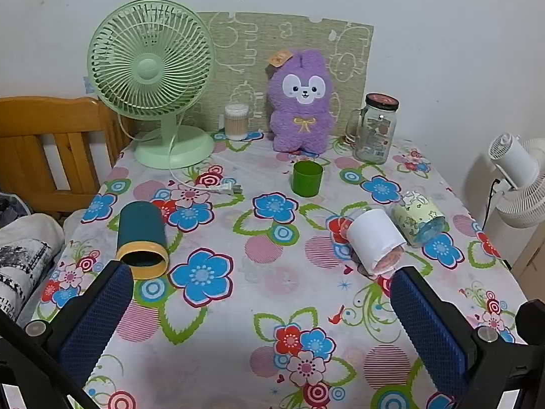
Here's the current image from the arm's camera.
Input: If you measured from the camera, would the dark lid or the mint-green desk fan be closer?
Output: the mint-green desk fan
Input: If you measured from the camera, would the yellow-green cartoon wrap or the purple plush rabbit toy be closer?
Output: the yellow-green cartoon wrap
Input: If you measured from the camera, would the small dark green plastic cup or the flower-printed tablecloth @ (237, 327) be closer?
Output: the flower-printed tablecloth
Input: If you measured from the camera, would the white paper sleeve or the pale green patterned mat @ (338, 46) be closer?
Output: the white paper sleeve
